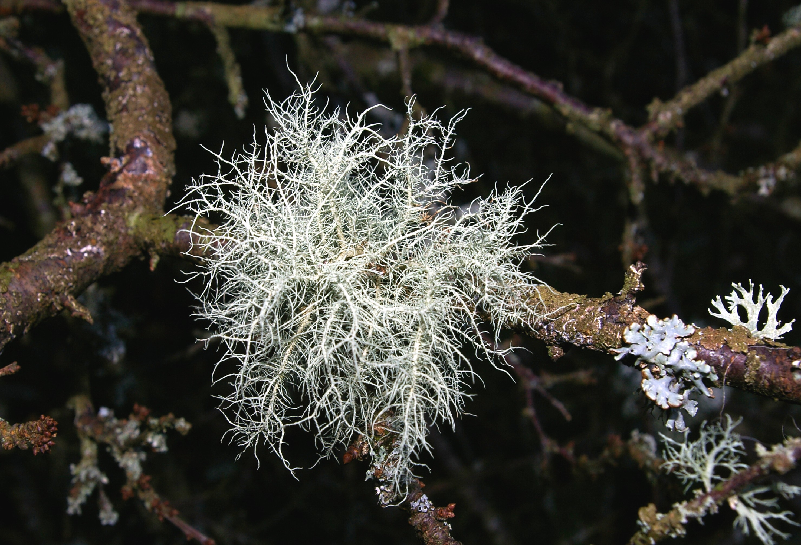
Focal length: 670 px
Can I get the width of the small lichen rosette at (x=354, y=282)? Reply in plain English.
Width-wise, the small lichen rosette at (x=354, y=282) comes in at 7.0 centimeters.

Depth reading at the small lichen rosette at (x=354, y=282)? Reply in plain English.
The camera's distance to the small lichen rosette at (x=354, y=282) comes out to 11.0 centimeters.

